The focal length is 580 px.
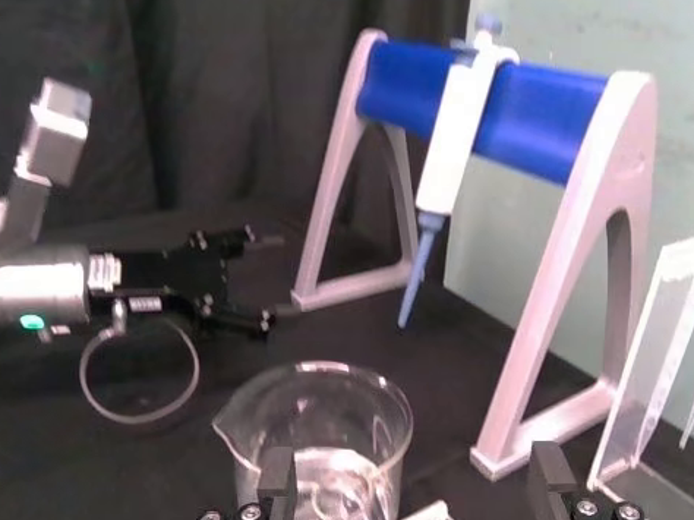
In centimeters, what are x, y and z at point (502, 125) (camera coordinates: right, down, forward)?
(11.0, -9.5, 40.6)

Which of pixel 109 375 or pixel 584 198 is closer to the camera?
pixel 584 198

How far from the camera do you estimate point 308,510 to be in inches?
10.18

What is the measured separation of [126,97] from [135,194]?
132 mm

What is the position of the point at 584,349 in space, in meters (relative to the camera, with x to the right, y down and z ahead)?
(0.368, 0.138, 0.871)

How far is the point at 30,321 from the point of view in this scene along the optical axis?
397mm

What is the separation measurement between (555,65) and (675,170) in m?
0.23

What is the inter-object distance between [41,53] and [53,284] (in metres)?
0.43

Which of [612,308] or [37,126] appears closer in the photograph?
[37,126]

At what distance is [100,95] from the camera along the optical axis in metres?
0.74

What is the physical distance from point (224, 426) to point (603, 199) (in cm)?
25.5

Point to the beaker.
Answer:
(319,431)

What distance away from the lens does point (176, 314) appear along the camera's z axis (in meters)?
0.43

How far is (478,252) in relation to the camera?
1019 millimetres

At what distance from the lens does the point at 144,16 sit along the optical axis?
750mm

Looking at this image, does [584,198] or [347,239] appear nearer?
[584,198]

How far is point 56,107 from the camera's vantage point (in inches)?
12.49

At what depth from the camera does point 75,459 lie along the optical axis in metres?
0.41
